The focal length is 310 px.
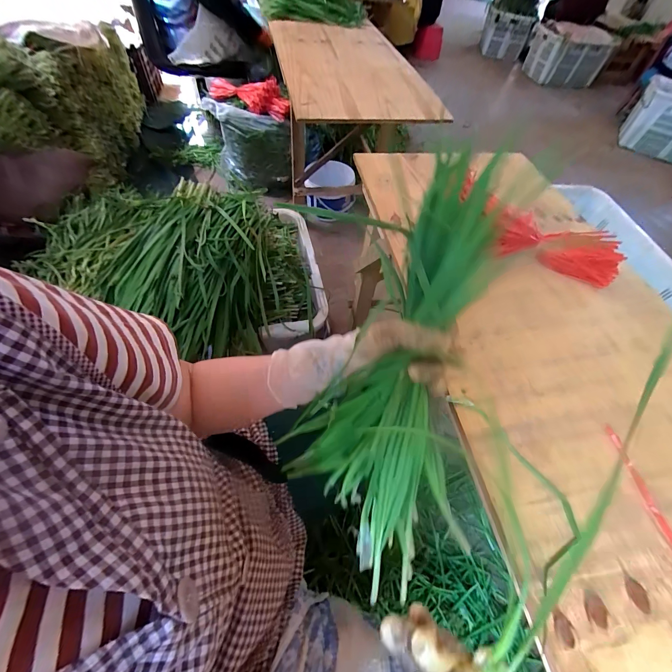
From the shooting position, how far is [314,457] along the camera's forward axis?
0.363 metres

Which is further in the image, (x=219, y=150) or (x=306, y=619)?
(x=219, y=150)

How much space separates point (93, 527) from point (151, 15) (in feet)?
6.878

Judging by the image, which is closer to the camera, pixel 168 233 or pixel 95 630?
pixel 95 630

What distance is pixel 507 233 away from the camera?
0.545m

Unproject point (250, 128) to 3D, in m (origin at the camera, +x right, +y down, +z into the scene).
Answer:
(-0.376, -0.909, 1.359)

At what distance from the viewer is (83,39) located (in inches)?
47.44

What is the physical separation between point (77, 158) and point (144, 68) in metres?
1.477

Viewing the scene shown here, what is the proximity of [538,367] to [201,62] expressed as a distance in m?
1.917

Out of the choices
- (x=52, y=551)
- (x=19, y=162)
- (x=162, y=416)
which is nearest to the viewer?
(x=52, y=551)

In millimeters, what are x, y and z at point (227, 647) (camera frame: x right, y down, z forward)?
(-115, 329, 327)

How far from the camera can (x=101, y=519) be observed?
0.185 metres

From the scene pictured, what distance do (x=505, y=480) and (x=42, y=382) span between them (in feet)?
1.420

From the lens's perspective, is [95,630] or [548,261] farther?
[548,261]

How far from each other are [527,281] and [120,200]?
978mm

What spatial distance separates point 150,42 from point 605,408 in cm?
218.7

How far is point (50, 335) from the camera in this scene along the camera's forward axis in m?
0.187

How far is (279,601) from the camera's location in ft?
1.268

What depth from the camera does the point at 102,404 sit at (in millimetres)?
214

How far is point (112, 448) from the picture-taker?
20.9 centimetres

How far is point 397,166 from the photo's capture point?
2.532 ft

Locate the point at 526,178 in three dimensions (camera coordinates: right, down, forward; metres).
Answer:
(0.405, -0.335, 0.659)

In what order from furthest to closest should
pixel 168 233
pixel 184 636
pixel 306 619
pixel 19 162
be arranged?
pixel 19 162 > pixel 168 233 > pixel 306 619 > pixel 184 636
